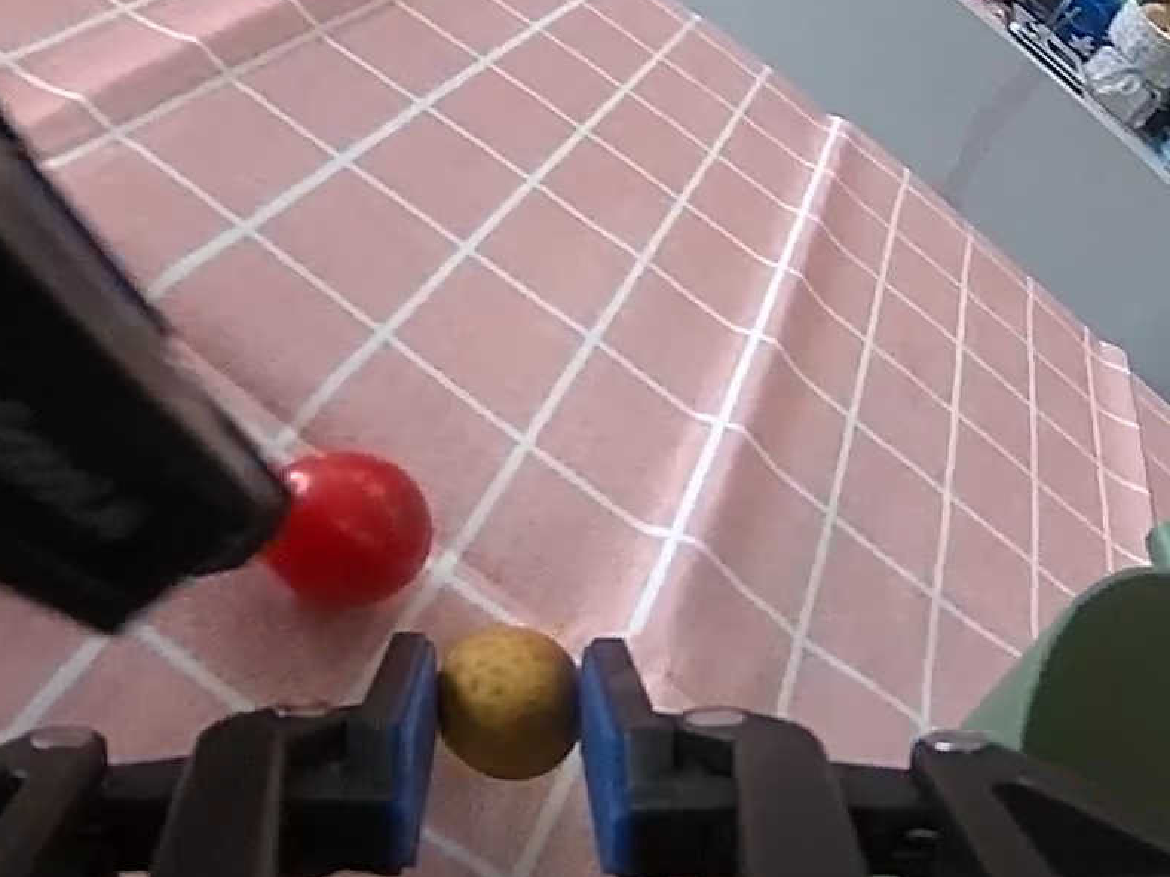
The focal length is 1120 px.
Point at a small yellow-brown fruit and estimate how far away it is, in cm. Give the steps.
Position in the image: (508, 704)
Endpoints: (509, 625), (509, 781)
Span in pixels = 781 - 625 = 156 px
Actual span: about 2.1 cm
Distance = focal length * actual span / span in pixels = 1120 * 2.1 / 156 = 15.1 cm
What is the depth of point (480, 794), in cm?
17.8
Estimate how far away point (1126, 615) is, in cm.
16.8
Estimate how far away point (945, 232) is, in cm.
44.9
